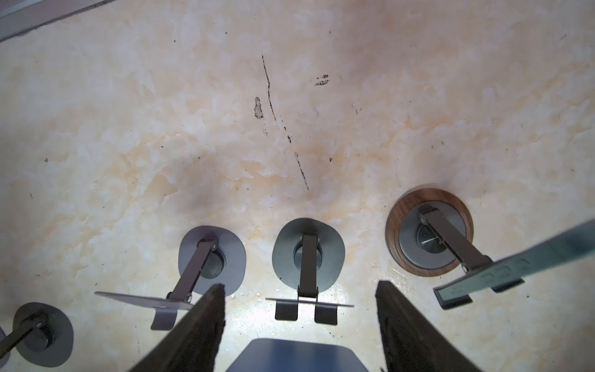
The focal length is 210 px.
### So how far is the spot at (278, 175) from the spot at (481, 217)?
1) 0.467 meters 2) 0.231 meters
2)

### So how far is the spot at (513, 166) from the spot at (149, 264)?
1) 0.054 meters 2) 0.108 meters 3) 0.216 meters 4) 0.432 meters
4)

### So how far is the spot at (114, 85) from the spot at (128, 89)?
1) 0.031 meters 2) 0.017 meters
2)

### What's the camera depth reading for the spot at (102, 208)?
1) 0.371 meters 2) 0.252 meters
2)

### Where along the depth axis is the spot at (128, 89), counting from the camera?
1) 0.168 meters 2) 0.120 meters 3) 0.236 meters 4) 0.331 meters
3)

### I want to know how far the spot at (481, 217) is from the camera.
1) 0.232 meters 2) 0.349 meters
1)

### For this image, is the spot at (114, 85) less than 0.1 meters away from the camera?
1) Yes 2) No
2)

